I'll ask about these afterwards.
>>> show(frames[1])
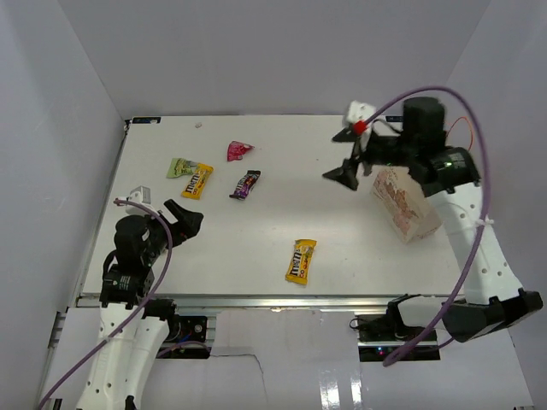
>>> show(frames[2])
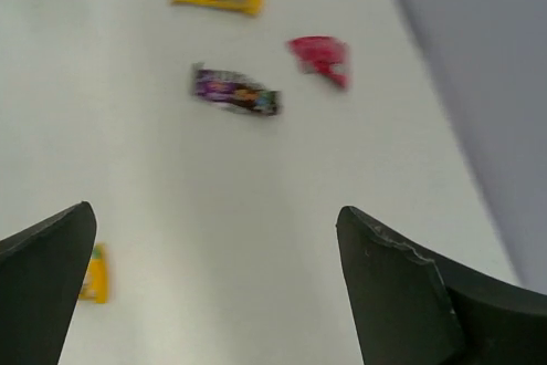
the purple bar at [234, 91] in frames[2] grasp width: 5 cm.
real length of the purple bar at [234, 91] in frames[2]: 12 cm.
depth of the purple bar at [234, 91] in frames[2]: 56 cm.
